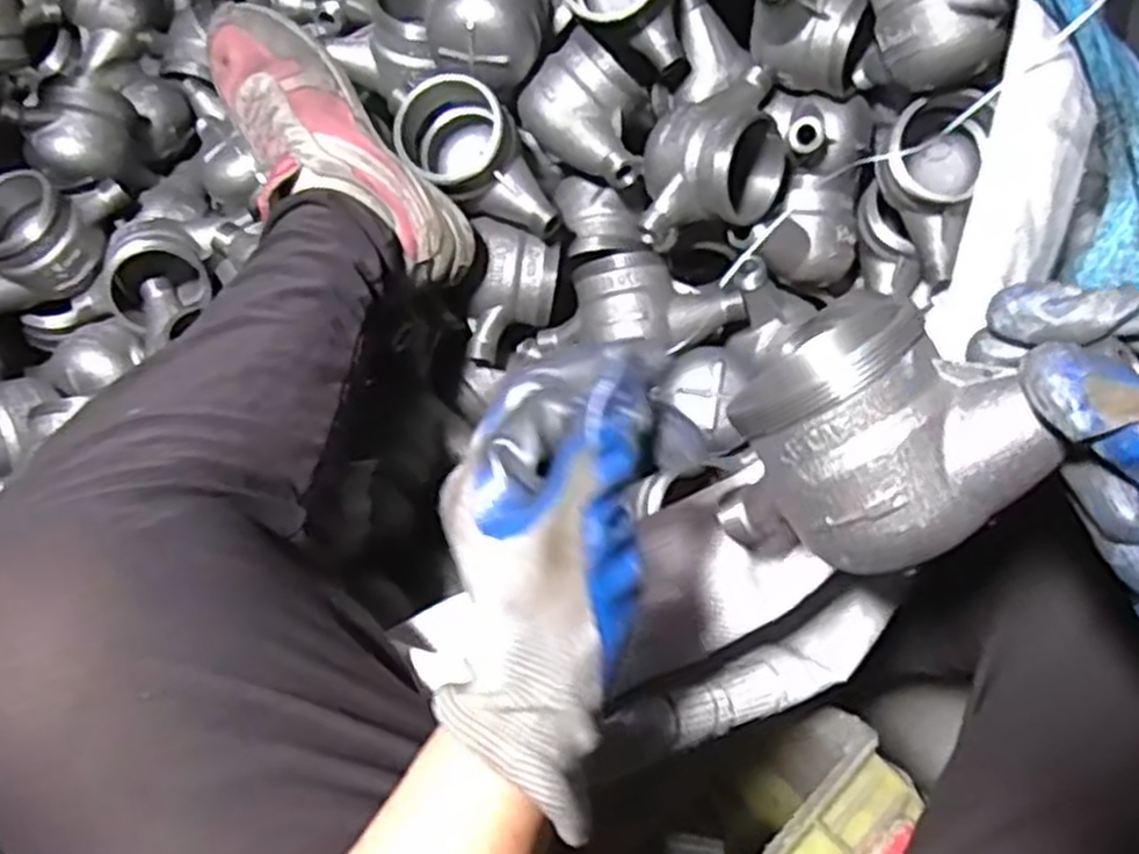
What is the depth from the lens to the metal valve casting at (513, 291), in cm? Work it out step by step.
Edges: (498, 221), (491, 366)
True span across the line of sight ≈ 11.4 cm
Span in the image = √((498 - 491)² + (366 - 221)²) = 145 px
Focal length ≈ 890 px
Distance from the camera = focal length · true span / span in the image = 890 · 11.4 / 145 = 70.0 cm
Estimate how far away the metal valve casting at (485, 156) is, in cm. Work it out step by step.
Edges: (405, 97), (556, 228)
True span across the line of sight ≈ 14.4 cm
Span in the image = √((556 - 405)² + (228 - 97)²) = 200 px
Distance from the camera = focal length · true span / span in the image = 890 · 14.4 / 200 = 64.1 cm
